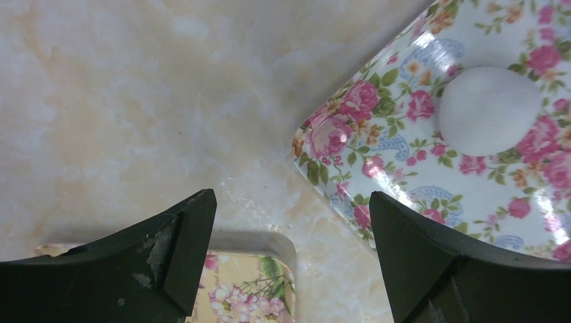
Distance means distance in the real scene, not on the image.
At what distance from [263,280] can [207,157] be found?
0.355ft

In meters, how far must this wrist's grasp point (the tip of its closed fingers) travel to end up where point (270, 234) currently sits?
0.087

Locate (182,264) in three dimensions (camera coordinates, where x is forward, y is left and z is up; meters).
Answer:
(0.106, 0.040, -0.038)

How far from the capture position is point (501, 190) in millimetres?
200

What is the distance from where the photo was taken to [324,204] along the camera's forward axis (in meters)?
0.216

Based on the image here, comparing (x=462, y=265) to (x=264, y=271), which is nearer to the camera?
(x=462, y=265)

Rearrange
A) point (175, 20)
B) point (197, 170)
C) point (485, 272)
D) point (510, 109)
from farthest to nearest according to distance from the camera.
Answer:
point (197, 170) > point (175, 20) > point (510, 109) > point (485, 272)

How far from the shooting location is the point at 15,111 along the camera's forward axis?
21.4cm

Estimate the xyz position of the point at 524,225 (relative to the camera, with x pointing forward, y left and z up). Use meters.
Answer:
(0.206, -0.168, -0.046)

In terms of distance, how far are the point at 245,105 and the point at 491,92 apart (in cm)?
15.0

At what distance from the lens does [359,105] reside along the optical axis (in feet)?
0.634

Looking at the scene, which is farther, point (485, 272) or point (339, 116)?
point (339, 116)

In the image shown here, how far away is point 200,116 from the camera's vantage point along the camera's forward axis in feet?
0.674

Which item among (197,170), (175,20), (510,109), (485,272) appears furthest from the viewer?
(197,170)

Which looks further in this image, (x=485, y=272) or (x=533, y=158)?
(x=533, y=158)

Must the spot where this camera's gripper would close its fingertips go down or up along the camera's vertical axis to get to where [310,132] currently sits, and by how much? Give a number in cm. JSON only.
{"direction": "up", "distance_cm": 3.9}

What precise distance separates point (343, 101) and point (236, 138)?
0.079m

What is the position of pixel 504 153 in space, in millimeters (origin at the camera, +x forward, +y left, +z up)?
(193, -143, 6)

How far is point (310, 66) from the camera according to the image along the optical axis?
0.191m

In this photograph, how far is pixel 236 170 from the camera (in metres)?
0.214

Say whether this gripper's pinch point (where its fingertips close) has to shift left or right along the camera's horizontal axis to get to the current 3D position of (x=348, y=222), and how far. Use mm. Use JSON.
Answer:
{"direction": "right", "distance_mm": 40}

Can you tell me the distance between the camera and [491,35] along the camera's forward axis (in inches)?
6.91

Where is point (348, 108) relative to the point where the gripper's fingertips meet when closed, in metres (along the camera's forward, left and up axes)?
(0.045, -0.039, 0.055)

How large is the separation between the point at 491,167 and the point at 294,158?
135mm

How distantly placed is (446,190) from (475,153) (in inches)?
1.46

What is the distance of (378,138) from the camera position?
0.649ft

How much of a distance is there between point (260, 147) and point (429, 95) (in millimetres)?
118
